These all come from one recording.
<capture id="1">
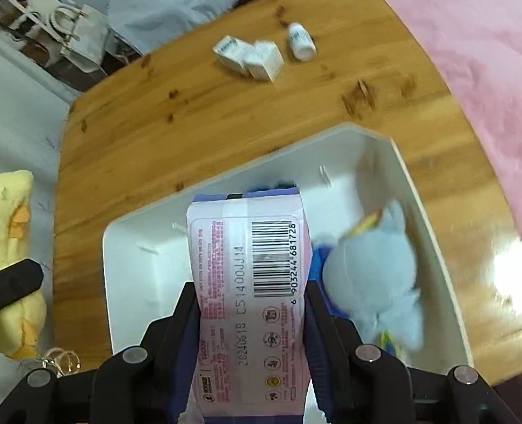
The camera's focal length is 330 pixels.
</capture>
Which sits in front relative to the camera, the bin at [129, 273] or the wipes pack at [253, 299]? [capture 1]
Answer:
wipes pack
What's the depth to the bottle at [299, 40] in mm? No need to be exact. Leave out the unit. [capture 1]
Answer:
403
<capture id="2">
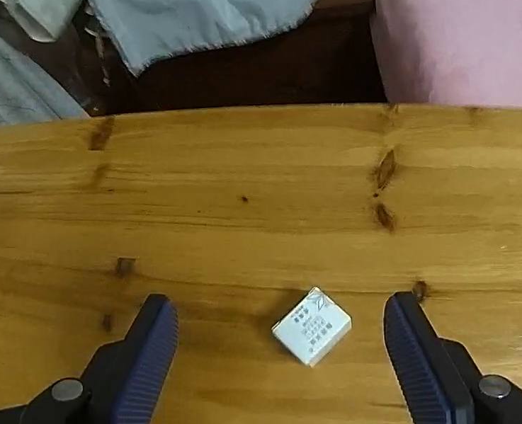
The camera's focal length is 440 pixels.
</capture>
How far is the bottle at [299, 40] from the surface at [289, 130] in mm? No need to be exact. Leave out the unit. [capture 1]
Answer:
132
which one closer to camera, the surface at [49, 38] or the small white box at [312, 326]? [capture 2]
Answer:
small white box at [312, 326]
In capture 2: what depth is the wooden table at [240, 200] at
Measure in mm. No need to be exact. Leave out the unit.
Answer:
353
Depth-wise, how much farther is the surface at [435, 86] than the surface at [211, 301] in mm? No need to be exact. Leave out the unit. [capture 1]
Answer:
240
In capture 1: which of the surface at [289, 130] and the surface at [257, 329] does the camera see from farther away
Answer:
surface at [289, 130]
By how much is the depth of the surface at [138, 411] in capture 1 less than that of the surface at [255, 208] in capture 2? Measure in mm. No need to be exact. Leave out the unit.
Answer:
287
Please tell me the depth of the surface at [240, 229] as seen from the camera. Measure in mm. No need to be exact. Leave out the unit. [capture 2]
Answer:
343
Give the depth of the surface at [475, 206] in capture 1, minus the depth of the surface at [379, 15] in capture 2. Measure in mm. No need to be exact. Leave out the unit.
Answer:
-347
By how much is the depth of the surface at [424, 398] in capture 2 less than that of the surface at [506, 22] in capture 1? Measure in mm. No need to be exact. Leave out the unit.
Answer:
372
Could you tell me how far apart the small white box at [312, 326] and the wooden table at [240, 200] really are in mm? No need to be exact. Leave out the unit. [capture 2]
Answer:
130
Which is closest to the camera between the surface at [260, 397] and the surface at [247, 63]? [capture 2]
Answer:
surface at [260, 397]
